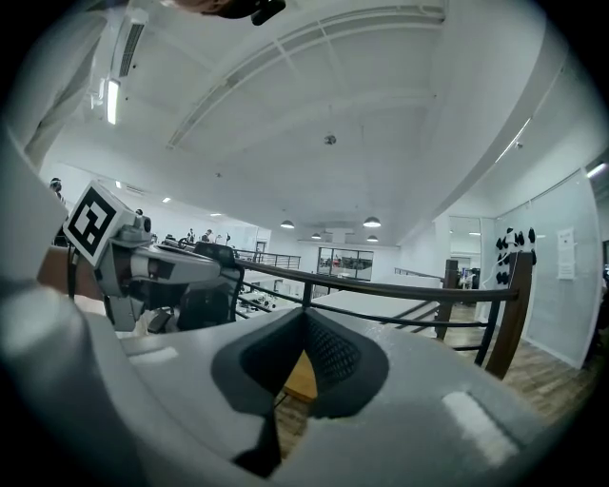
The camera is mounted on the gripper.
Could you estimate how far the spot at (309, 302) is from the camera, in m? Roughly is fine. 1.03 meters.
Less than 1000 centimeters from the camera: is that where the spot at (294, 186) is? Yes.
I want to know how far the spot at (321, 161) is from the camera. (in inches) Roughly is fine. 122 inches.
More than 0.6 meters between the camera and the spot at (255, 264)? Yes.
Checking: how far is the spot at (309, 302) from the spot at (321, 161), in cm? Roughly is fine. 313 centimeters.
